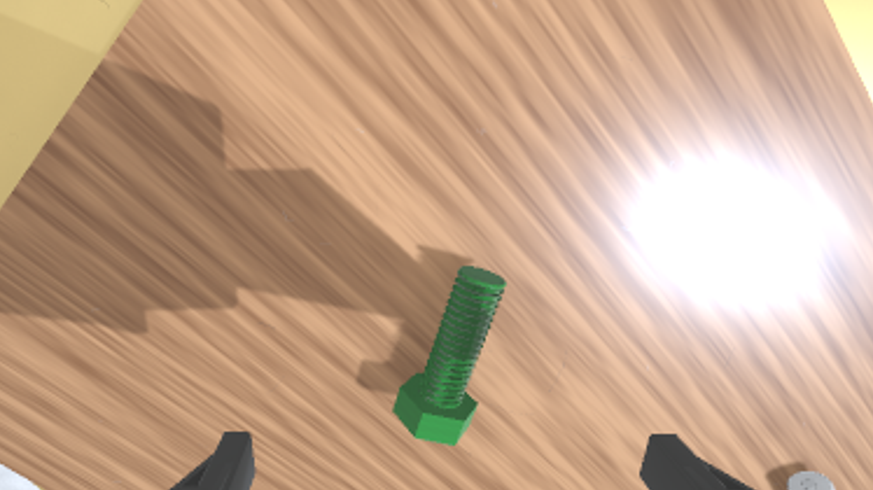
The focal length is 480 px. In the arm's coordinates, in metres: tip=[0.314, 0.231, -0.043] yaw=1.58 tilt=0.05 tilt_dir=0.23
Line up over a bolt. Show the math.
Bolt: at (451, 362)
Where the gripper would land: (430, 368)
Error right in the picture ≈ 0.006 m
Error up in the picture ≈ 0.006 m
Picture right, in the arm's axes = (cos(yaw), sin(yaw)) = (cos(1.58), sin(1.58)) = (-0.009, 1.000)
Picture up, in the arm's axes = (-sin(yaw), cos(yaw)) = (-1.000, -0.009)
Move = error right * picture right + error up * picture up = 0.006 * (-0.009, 1.000) + 0.006 * (-1.000, -0.009) = (-0.006, 0.006) m
Target = tip + move = (0.314, 0.231) + (-0.006, 0.006) = (0.308, 0.237) m
Distance to move = sqrt((-0.006)^2 + 0.006^2) = 0.008 m
Lined up to begin with (within 0.02 m)? 0.008 < 0.02, so yes
